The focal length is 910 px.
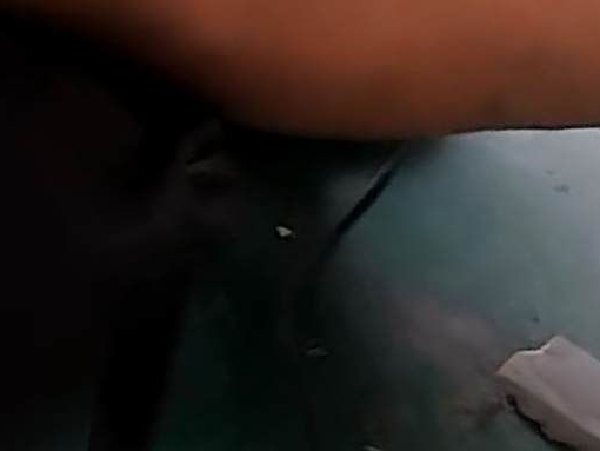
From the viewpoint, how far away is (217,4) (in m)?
0.246

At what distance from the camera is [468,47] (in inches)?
11.64

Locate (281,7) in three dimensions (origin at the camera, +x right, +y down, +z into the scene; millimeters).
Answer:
(-5, -63, 260)

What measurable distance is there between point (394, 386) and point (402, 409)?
0.049ft

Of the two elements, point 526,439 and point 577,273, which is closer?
point 526,439

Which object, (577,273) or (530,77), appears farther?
(577,273)

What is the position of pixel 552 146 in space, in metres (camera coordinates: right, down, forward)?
(0.184, -0.058, 0.668)

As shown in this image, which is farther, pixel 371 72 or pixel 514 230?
pixel 514 230

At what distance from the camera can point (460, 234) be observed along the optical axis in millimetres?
621

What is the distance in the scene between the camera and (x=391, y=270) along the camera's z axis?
598 mm

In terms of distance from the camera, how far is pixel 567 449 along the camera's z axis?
1.694 ft

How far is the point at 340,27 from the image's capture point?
0.271 metres

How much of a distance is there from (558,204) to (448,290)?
112mm

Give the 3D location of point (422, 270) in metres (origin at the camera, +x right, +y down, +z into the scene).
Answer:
(0.081, 0.029, 0.600)

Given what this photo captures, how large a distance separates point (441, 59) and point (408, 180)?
35.6 centimetres

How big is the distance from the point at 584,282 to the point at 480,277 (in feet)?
0.217

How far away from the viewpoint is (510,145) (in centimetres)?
66.5

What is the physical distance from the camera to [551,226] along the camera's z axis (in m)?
0.628

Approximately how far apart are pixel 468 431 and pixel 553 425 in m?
0.048

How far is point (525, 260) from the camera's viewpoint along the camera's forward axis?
608 millimetres

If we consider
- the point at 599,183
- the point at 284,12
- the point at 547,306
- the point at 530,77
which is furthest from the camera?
the point at 599,183

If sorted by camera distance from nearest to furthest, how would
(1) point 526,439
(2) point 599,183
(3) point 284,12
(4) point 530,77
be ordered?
(3) point 284,12 → (4) point 530,77 → (1) point 526,439 → (2) point 599,183

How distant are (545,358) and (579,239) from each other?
0.109 meters
